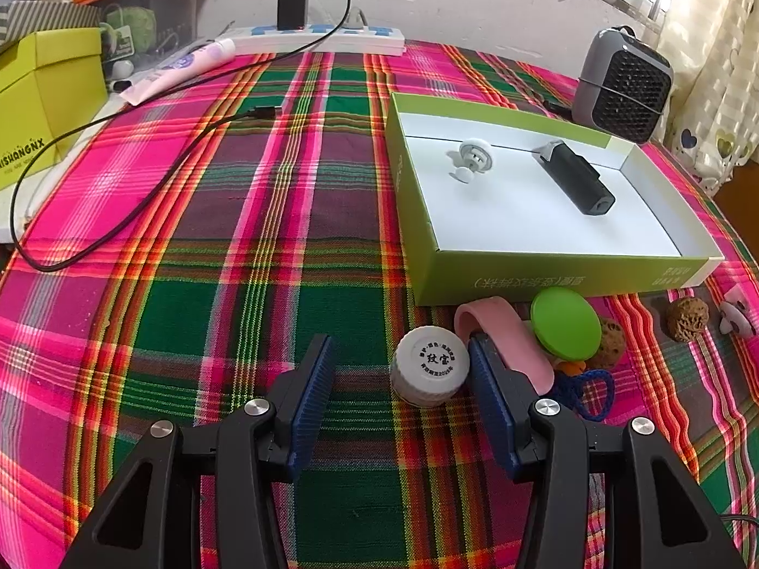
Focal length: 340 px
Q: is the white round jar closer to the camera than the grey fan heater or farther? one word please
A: closer
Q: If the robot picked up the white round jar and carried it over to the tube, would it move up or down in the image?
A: up
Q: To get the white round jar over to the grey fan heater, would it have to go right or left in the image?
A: right
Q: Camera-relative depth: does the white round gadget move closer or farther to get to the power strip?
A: farther
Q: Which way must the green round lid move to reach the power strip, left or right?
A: left
